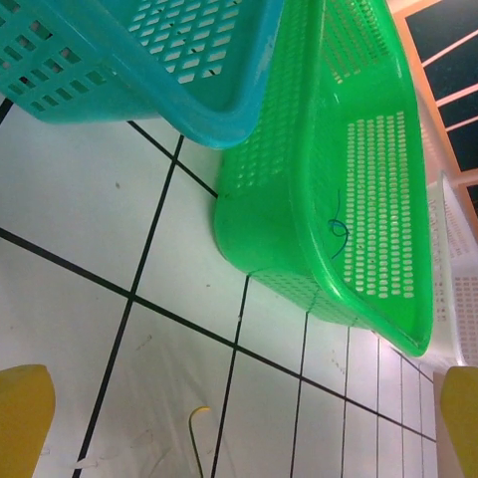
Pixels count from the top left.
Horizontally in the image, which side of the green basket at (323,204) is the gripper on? left
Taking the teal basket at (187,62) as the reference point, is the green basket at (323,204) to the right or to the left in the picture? right
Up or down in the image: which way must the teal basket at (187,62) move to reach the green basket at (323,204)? down
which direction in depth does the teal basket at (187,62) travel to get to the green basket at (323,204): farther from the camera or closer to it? farther
